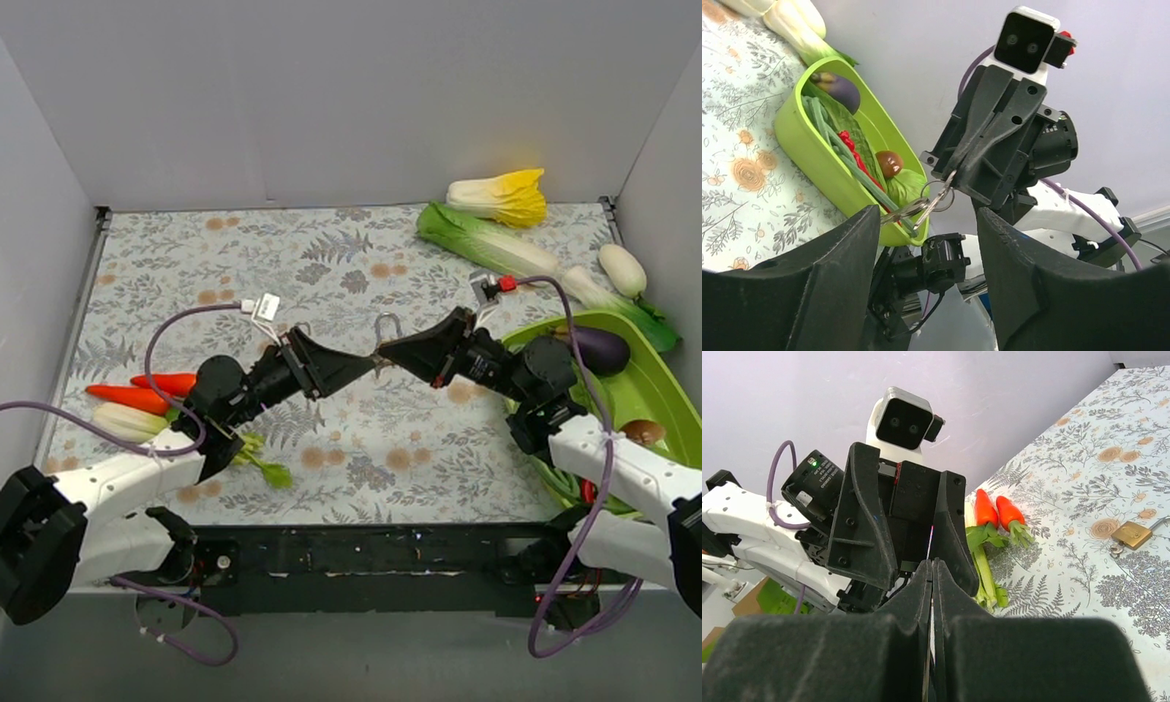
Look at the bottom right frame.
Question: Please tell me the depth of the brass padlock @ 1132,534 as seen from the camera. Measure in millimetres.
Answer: 375mm

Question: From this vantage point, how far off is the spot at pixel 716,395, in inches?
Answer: 23.6in

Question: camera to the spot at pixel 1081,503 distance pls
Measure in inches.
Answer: 19.2in

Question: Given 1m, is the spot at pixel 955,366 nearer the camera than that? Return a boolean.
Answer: true

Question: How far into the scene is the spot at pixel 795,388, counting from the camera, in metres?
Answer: 0.625m

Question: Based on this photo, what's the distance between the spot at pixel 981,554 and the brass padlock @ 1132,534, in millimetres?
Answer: 237mm

